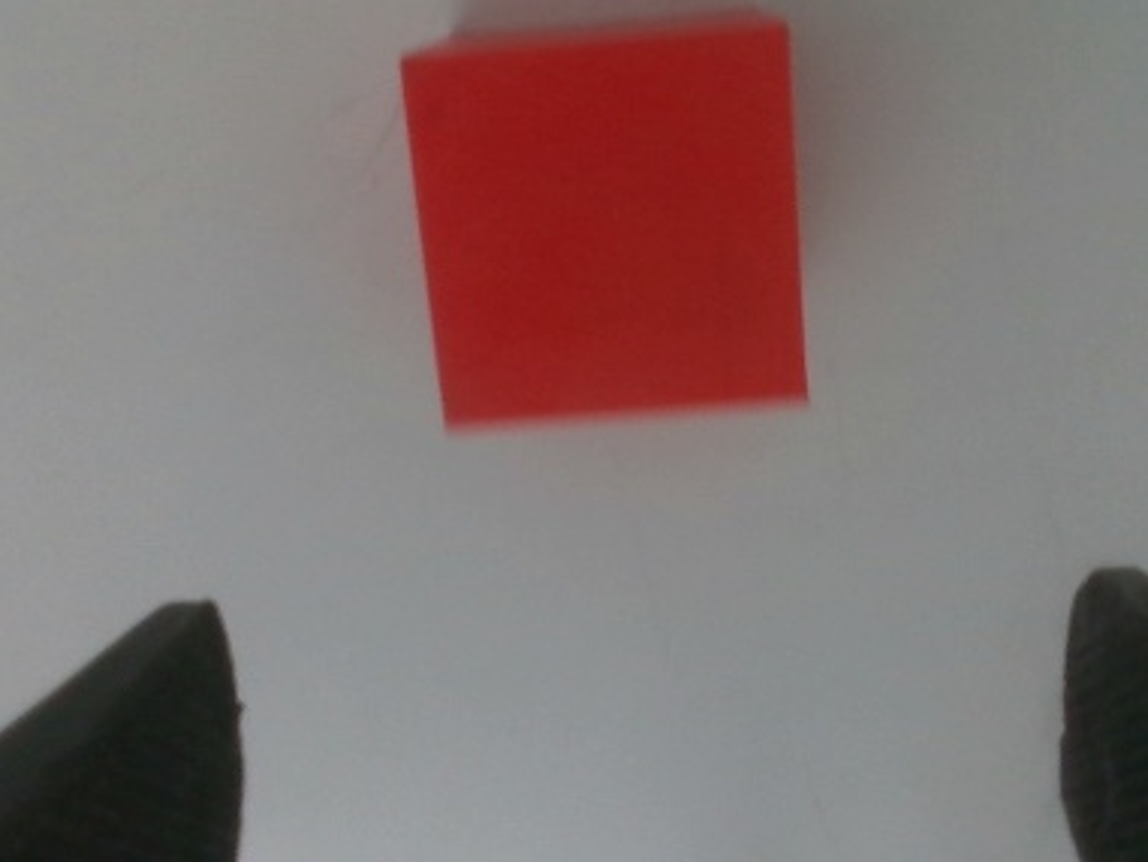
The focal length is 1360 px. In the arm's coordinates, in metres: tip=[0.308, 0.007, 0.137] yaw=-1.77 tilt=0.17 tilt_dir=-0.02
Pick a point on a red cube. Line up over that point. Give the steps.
Red cube: pixel (610, 218)
Spot straight below the gripper: (668, 371)
Gap right in the picture ≈ -0.006 m
Gap up in the picture ≈ 0.034 m
Picture right, in the arm's axes = (cos(yaw), sin(yaw)) = (cos(-1.77), sin(-1.77)) = (-0.198, -0.980)
Picture up, in the arm's axes = (-sin(yaw), cos(yaw)) = (0.980, -0.198)
Move = gap right × picture right + gap up × picture up = -0.006 × (-0.198, -0.980) + 0.034 × (0.980, -0.198) = (0.035, -0.001) m
New position = tip + move = (0.308, 0.007) + (0.035, -0.001) = (0.343, 0.006) m
Length of the move = √(0.035² + (-0.001)²) = 0.035 m
Lined up already (within 0.02 m)? 0.035 ≥ 0.02, so no
